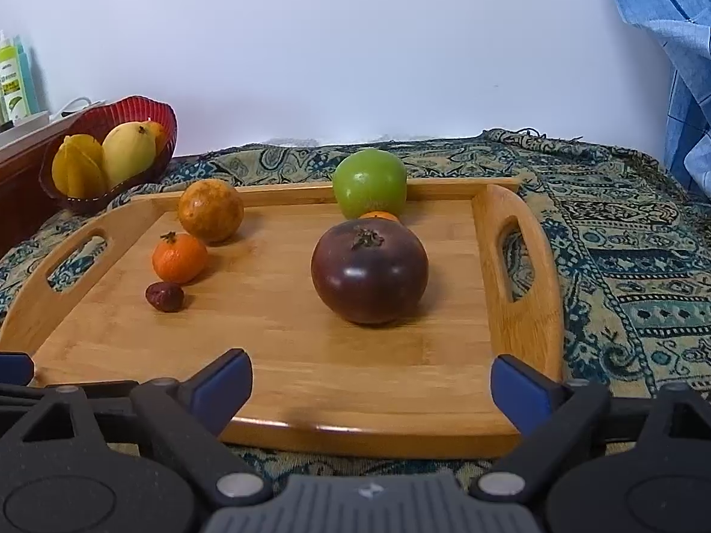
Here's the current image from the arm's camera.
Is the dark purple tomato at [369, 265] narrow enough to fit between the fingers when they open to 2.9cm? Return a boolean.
false
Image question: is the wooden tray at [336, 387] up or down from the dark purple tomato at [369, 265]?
down
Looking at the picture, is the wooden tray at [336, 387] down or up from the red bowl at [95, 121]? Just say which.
down
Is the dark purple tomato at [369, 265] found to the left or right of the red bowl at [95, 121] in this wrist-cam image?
right
